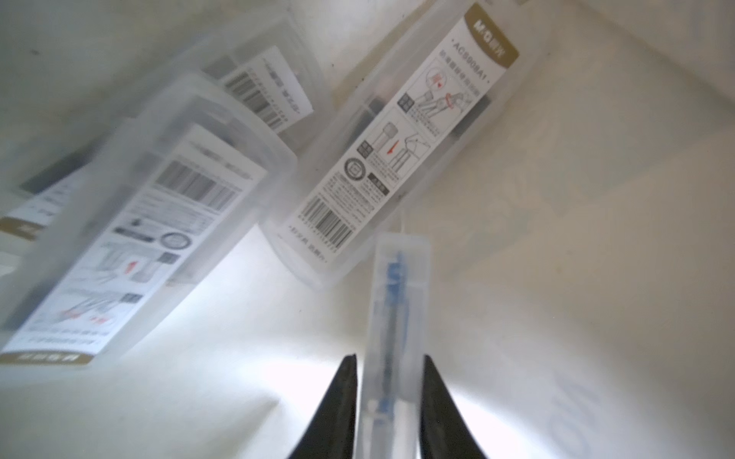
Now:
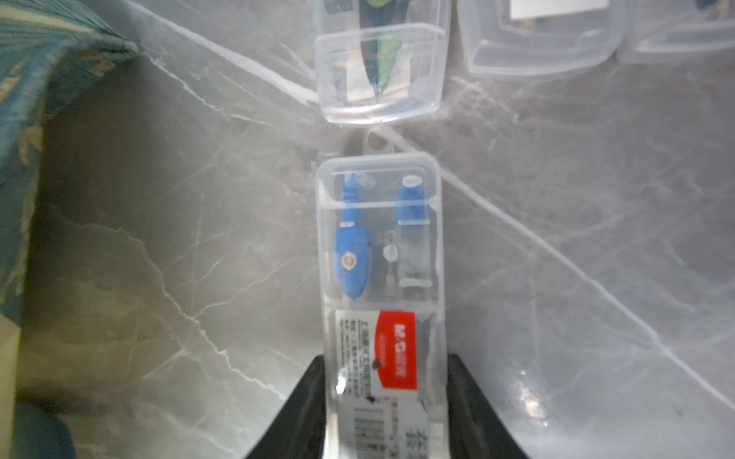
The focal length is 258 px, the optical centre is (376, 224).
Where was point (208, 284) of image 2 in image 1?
[597, 213]
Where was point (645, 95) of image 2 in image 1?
out of view
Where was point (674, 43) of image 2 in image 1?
out of view
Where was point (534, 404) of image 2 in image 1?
out of view
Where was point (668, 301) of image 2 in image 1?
out of view
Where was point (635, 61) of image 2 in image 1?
out of view
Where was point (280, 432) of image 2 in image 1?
on the gripper
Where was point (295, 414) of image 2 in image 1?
on the gripper
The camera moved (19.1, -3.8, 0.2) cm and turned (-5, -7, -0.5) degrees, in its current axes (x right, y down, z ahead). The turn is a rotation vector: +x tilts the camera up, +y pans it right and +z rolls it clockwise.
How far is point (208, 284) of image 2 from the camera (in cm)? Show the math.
In image 1: (597, 213)
Lens distortion: small
With the camera's turn undone = (597, 213) rotated by (5, 7, 0.5) degrees = (661, 190)
Shift in x = 661 - 208 = 453 px
Pixels from centre = 661 - 376 = 285 px
Depth = (focal length × move right - pixels from centre × move ahead) / shift = (258 × 19.1 - 285 × 0.2) / 453 = (4927.8 - 57) / 453 = 4870.8 / 453 = 10.8 cm
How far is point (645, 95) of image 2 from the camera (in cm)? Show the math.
In image 1: out of view, so can't triangulate
Estimated depth ≈ 7.6 cm
